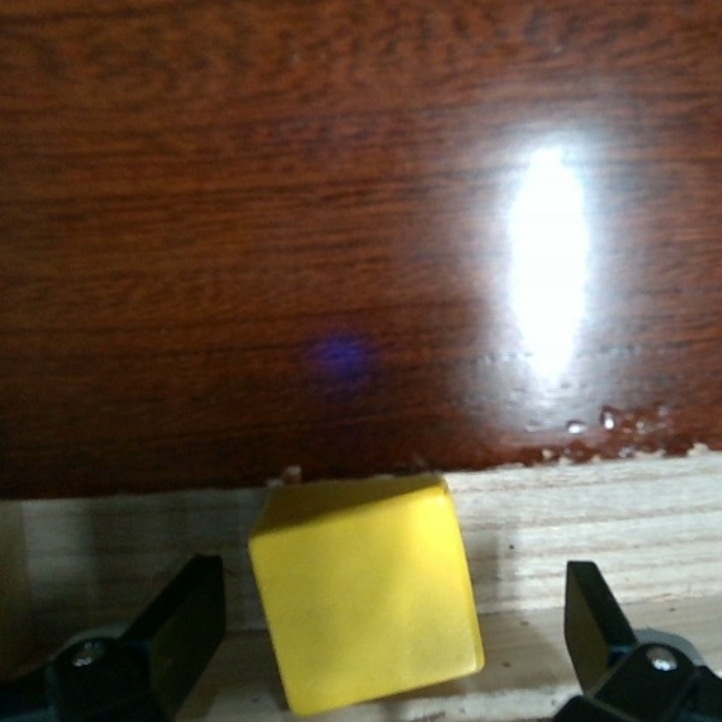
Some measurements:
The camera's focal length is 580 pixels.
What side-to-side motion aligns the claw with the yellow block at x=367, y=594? left 0.7 cm
